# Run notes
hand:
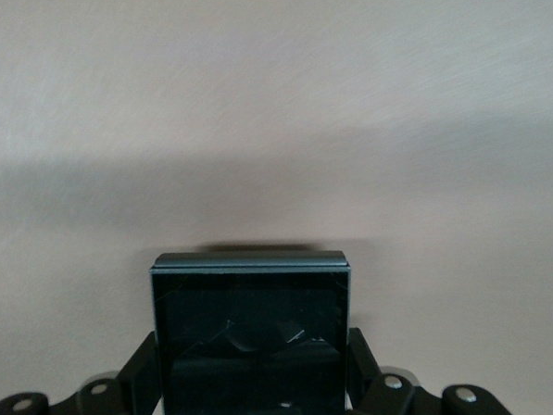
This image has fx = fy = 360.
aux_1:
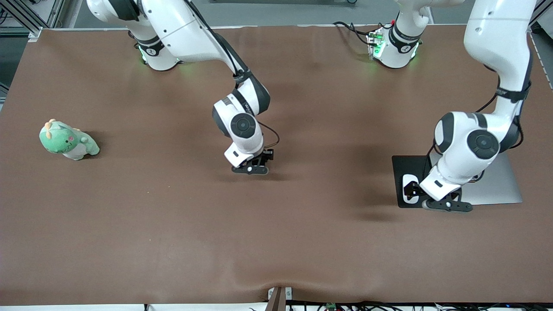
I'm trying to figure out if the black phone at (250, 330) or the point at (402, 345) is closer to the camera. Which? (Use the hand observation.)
The black phone at (250, 330)

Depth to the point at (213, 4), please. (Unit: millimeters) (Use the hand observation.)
Roughly 143 millimetres

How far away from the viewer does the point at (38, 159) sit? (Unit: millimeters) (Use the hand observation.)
Roughly 155 millimetres

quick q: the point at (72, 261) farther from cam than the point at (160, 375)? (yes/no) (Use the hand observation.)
Yes

